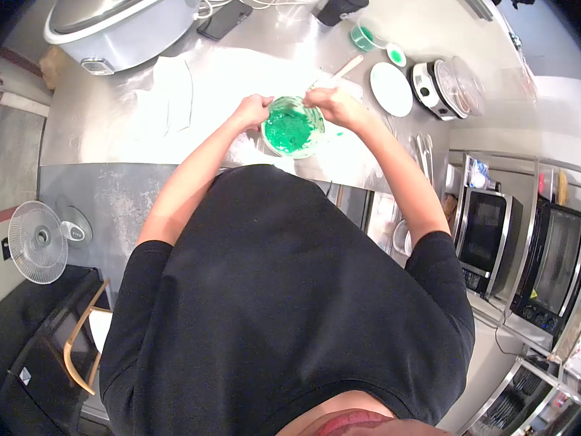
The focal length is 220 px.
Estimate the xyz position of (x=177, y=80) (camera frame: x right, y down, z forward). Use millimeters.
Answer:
(-268, -338, 414)

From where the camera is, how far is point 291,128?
527 millimetres

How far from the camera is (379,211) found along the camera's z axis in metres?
1.335

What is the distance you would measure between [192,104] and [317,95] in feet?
1.030

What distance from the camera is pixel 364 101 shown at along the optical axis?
24.51 inches

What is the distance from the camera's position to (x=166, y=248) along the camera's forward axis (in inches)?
9.10

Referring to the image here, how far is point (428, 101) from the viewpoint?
26.30 inches

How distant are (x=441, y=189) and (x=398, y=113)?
1.576 feet

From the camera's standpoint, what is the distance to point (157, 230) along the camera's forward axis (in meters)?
0.253

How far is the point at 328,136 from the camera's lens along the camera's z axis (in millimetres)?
586

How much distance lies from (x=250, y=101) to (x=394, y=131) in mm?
522

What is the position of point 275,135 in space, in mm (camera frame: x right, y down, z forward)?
(-36, -203, 522)

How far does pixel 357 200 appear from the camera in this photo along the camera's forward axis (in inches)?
63.56

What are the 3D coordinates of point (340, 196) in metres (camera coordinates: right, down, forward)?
(0.265, -0.118, 1.172)

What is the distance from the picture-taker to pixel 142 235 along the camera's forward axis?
0.246 metres
